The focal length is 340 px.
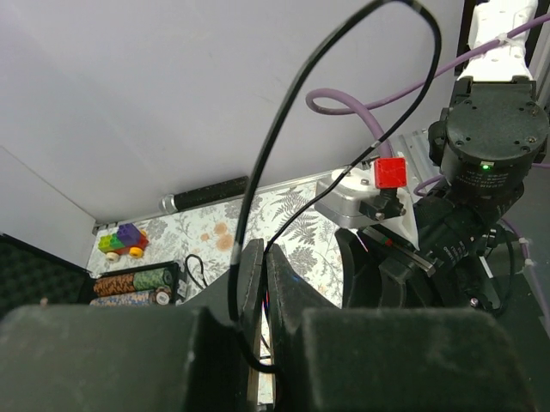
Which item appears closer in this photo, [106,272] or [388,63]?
[388,63]

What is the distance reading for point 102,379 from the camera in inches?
1.17

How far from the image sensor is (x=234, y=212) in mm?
750

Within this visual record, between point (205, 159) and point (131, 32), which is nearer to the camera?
point (131, 32)

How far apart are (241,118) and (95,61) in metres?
0.266

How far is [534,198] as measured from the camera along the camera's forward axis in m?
0.562

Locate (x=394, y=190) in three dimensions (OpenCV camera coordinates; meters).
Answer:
(0.083, -0.012, 0.222)

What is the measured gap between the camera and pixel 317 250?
2.069 ft

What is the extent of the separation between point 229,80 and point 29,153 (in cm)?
45.8

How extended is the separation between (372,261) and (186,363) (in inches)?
10.24

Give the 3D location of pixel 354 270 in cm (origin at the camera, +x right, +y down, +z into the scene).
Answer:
(7.2, 5.1, 28.0)

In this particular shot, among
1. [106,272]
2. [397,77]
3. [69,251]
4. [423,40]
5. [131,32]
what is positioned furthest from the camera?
[69,251]

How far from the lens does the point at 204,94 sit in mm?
615

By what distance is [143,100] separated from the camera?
61.7 cm

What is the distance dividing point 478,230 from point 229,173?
580 millimetres

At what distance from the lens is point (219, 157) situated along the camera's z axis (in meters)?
0.739

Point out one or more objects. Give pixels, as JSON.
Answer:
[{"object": "black cable", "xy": [259, 172]}]

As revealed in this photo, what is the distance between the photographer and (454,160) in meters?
0.234
